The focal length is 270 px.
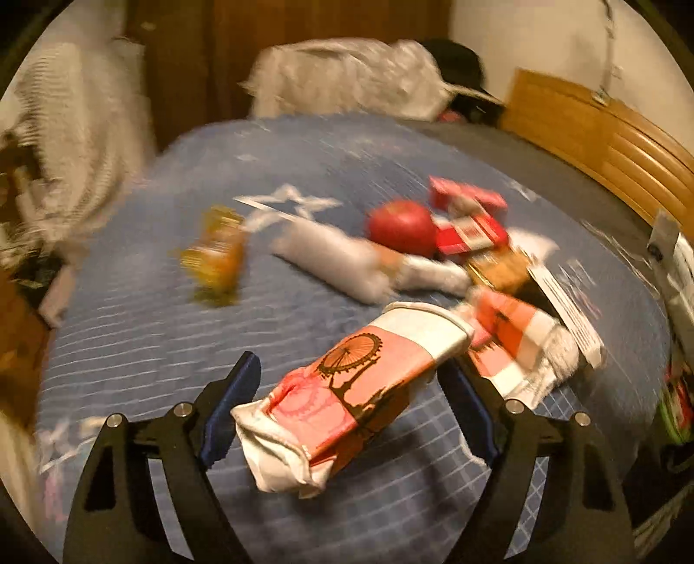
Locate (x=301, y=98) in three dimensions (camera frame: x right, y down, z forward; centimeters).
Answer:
(-26.3, -103.8, 117.3)

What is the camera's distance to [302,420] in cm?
7.0

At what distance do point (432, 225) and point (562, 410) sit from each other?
22.0 cm

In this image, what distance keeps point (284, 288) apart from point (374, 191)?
0.252 m

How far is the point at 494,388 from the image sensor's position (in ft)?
0.255

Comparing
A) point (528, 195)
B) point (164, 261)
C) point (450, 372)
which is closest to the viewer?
point (450, 372)

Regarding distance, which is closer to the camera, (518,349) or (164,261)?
(518,349)

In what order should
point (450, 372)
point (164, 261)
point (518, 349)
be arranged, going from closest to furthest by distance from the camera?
point (450, 372), point (518, 349), point (164, 261)

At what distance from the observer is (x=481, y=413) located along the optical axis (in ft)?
0.228

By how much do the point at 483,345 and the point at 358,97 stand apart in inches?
61.66

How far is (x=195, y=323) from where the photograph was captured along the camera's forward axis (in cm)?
20.1

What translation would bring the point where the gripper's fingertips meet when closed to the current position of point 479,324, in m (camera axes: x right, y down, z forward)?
(0.105, -0.006, 0.066)

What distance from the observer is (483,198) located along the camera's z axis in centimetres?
36.8

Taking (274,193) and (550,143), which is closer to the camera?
(274,193)

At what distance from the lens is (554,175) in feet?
2.409

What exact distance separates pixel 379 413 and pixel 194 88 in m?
2.665

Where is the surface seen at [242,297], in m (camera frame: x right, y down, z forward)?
(-0.097, 0.008, 0.227)

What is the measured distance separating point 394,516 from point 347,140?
0.773 m

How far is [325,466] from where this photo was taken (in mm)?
65

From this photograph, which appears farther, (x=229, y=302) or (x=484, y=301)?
(x=229, y=302)

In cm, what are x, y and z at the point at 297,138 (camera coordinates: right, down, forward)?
(-14.7, -42.4, 65.7)

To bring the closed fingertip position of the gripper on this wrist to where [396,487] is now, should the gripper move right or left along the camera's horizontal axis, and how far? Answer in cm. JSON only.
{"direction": "right", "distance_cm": 2.7}

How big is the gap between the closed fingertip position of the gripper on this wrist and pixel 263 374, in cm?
8.0

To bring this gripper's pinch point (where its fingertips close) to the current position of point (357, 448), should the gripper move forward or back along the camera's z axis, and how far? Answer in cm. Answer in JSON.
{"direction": "back", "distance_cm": 5.4}

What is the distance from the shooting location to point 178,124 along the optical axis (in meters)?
1.659

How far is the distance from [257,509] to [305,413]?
0.338 feet

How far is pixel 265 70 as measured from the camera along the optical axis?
101.8cm
